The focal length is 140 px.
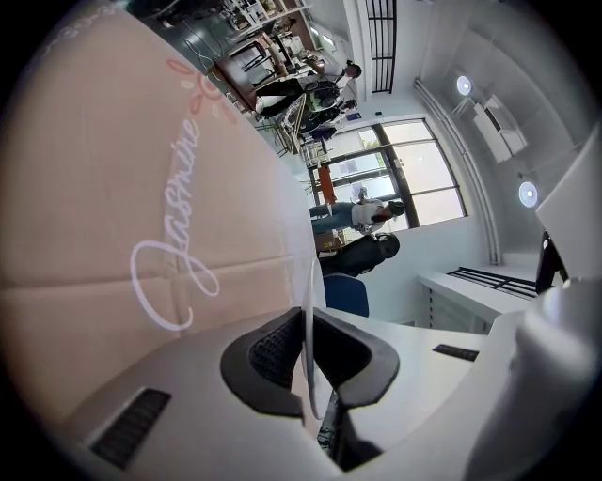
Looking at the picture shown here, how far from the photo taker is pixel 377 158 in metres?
3.22

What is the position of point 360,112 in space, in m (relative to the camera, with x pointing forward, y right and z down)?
(3.033, 1.625, -3.558)

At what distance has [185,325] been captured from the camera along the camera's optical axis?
0.219 ft

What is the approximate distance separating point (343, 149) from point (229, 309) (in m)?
4.37

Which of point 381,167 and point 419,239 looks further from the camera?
point 381,167

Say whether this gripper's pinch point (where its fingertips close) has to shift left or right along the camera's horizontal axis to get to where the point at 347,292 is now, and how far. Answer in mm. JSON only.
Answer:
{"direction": "right", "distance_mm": 267}

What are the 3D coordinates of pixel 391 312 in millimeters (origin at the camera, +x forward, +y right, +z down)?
(2809, 2098, 1751)

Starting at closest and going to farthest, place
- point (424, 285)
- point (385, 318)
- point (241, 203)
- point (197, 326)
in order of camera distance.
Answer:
1. point (197, 326)
2. point (241, 203)
3. point (424, 285)
4. point (385, 318)

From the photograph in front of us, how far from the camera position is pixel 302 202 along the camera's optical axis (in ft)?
1.17

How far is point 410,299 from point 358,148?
13.248 feet

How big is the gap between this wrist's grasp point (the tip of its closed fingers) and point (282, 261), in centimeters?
10.7

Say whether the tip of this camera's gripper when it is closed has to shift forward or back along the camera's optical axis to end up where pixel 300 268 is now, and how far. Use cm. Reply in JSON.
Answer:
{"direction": "forward", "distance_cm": 15.8}

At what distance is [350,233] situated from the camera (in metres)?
3.39

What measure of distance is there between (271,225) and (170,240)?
133 millimetres

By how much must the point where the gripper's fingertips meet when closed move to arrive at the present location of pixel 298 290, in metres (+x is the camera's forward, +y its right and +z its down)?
(0.130, -0.015, 0.038)

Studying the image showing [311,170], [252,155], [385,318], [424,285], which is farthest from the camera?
[311,170]

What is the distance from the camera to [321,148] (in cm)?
345.9

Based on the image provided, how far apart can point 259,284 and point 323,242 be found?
258.4cm

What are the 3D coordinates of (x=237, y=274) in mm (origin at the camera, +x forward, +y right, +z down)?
(122, -60, 34)

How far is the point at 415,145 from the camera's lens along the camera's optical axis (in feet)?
9.29

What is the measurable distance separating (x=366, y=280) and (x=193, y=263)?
3.45m

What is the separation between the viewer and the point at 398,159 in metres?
3.01

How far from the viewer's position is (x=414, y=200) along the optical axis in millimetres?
2932

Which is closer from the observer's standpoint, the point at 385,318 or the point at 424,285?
the point at 424,285

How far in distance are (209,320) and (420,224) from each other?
4.09 metres

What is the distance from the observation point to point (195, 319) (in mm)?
74

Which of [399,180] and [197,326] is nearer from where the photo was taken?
[197,326]
